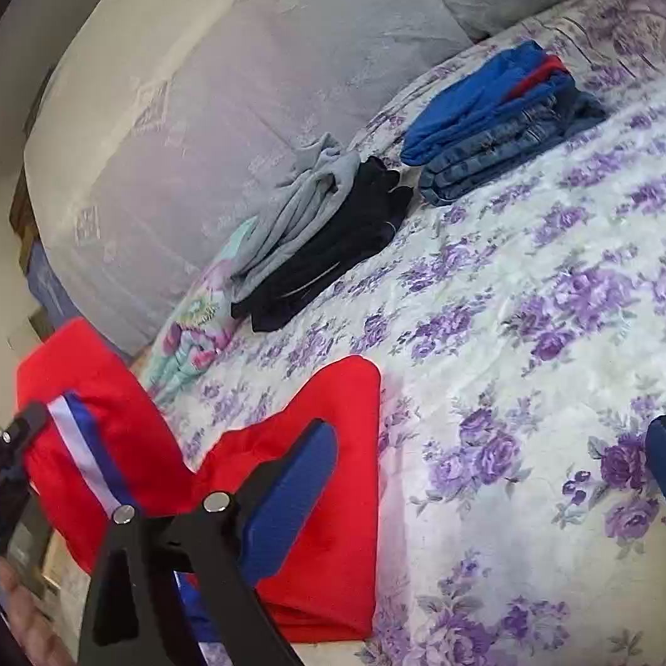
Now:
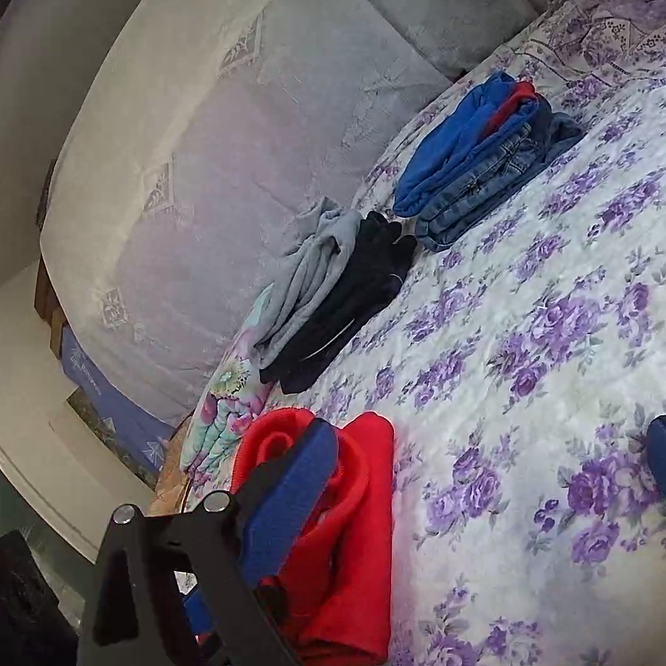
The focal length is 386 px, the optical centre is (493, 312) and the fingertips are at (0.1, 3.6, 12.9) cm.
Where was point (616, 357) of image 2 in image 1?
[653, 332]
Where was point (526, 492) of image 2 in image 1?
[552, 461]
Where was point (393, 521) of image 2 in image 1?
[385, 481]
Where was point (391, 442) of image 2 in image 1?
[380, 391]
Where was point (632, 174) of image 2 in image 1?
[664, 163]
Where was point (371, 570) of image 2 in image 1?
[354, 534]
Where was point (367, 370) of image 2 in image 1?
[353, 315]
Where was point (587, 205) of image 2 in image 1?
[614, 183]
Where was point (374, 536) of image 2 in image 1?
[359, 495]
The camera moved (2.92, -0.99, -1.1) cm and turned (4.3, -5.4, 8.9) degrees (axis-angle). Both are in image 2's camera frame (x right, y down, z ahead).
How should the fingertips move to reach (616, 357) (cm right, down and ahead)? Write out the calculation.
Same point in image 1: (653, 332)
Lens distortion: small
With the camera's turn undone = (653, 332) rotated by (-4.3, 5.4, -8.9) degrees = (702, 333)
Parallax in x = 702 − 616 = 86 px
Pixels from centre = 702 − 493 = 209 px
Depth = (focal length × move right − pixels from centre × move ahead) ÷ parallax = (386 × 2.92 − 209 × (-1.1)) ÷ 86 = (1127.12 − (-229.9)) ÷ 86 = 1357.02 ÷ 86 = 15.8 cm
Right of the camera ≈ 5.3 cm
Down from the camera ≈ 1.9 cm
From the fingertips = (right, down, depth) − fingertips = (5.3, 1.9, 15.8) − (0.1, 3.6, 12.9) = (5.2, -1.7, 2.9) cm
Between the fingers? no
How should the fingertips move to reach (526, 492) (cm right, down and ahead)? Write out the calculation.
Same point in image 1: (552, 461)
Lens distortion: noticeable, but triangulation still works here
With the camera's turn undone = (552, 461) rotated by (-4.3, 5.4, -8.9) degrees = (618, 484)
Parallax in x = 618 − 526 = 92 px
Pixels from centre = 618 − 493 = 125 px
Depth = (focal length × move right − pixels from centre × move ahead) ÷ parallax = (386 × 2.92 − 125 × (-1.1)) ÷ 92 = (1127.12 − (-137.5)) ÷ 92 = 1264.62 ÷ 92 = 13.7 cm
Right of the camera ≈ 1.3 cm
Down from the camera ≈ 6.9 cm
From the fingertips = (right, down, depth) − fingertips = (1.3, 6.9, 13.7) − (0.1, 3.6, 12.9) = (1.2, 3.3, 0.8) cm
Between the fingers? no
